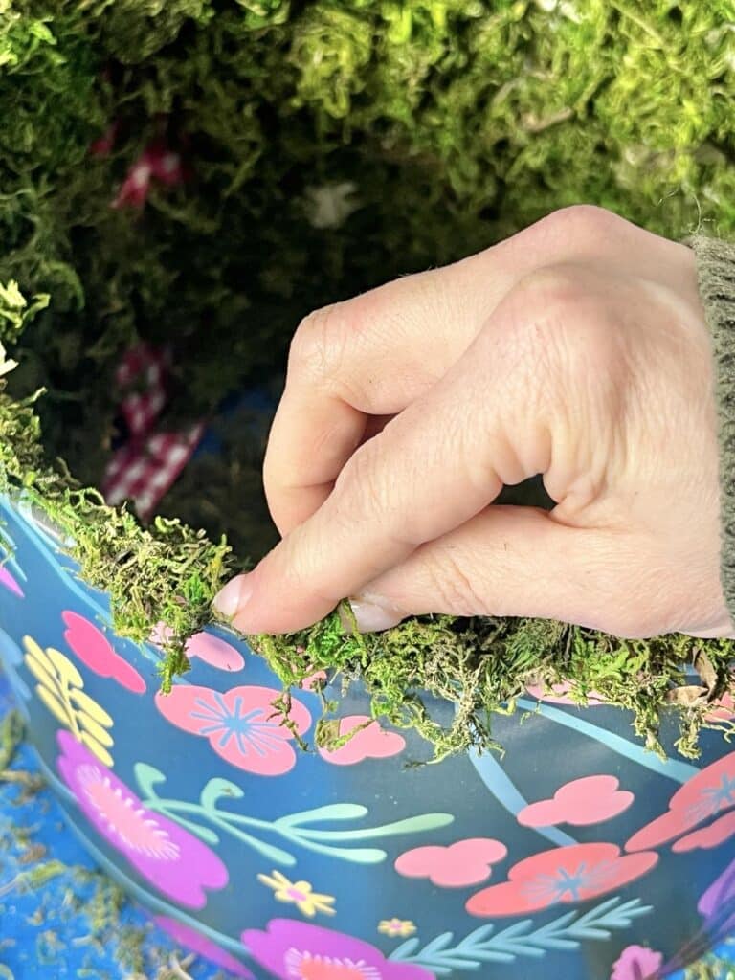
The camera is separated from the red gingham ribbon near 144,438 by 21.2 inches.
